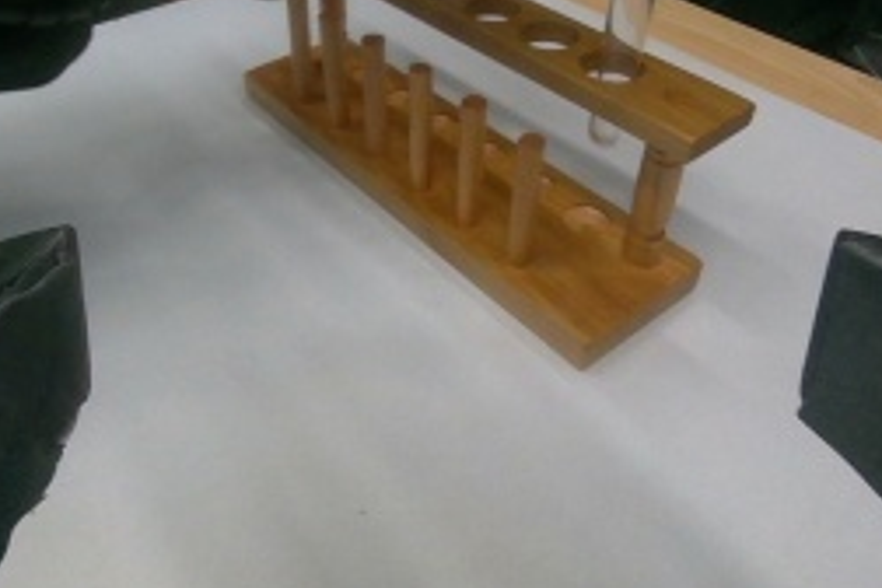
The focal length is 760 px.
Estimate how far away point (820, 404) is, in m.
0.09
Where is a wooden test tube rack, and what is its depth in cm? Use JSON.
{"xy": [572, 260], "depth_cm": 29.5}
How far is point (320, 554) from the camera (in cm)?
22.5
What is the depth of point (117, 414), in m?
0.27
